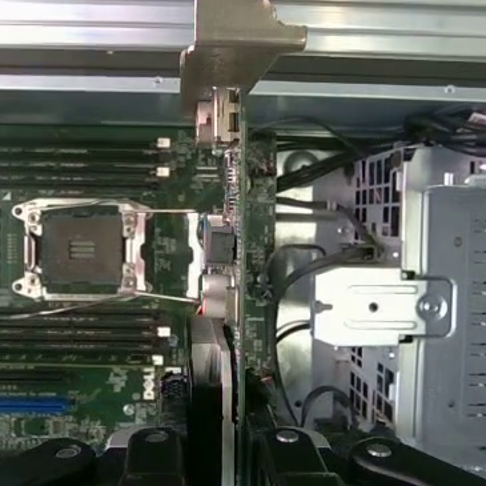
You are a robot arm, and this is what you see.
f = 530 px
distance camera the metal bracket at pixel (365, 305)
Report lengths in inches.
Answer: 12.4 inches
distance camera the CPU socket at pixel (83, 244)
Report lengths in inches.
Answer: 15.2 inches
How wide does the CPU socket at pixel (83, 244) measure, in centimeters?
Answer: 8.5 centimeters
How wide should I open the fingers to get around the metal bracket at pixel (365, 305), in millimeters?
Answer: 47 millimeters
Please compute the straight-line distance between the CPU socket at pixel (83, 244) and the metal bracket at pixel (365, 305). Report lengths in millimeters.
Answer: 201 millimeters
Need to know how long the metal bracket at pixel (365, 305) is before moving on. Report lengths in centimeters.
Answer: 8.5 centimeters
